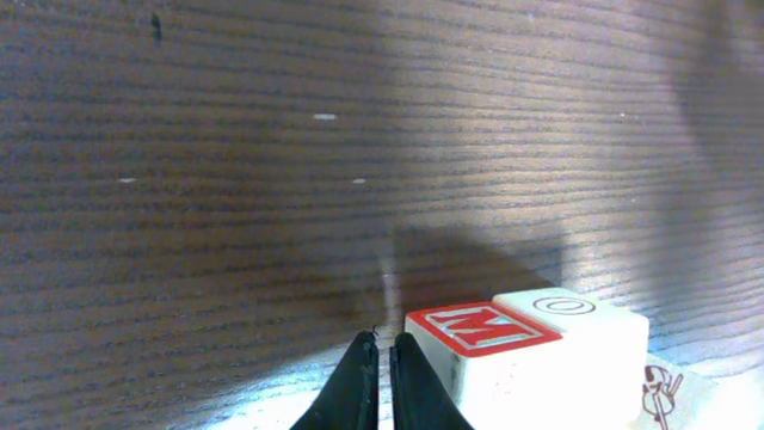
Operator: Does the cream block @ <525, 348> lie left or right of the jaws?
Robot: right
